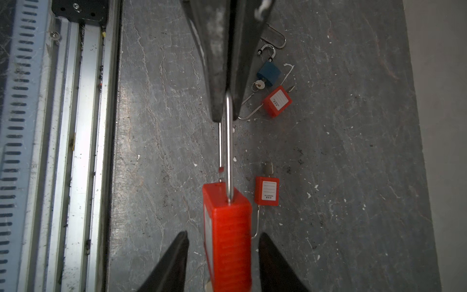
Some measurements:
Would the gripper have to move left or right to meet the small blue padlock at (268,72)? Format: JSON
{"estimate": "right"}
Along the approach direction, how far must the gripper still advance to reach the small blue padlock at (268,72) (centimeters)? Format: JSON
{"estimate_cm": 28.3}
